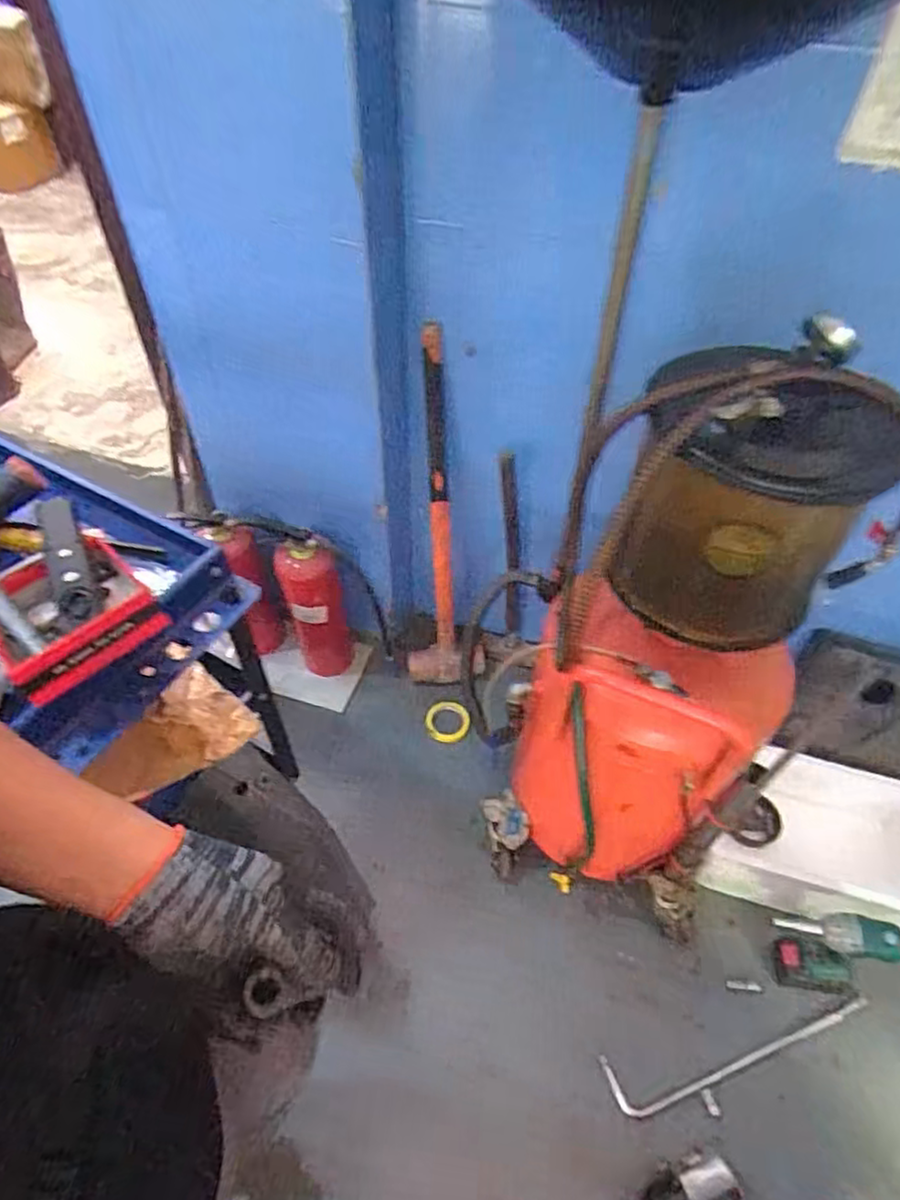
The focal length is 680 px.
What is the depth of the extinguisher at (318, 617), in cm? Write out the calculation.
Edge pixels: (293, 541), (338, 676)
Physical size ≈ 33.0 cm
Apparent size = sqrt((338 - 293)^2 + (676 - 541)^2) = 142 px
Distance from the camera = focal length * physical size / apparent size = 680 * 33.0 / 142 = 158.0 cm
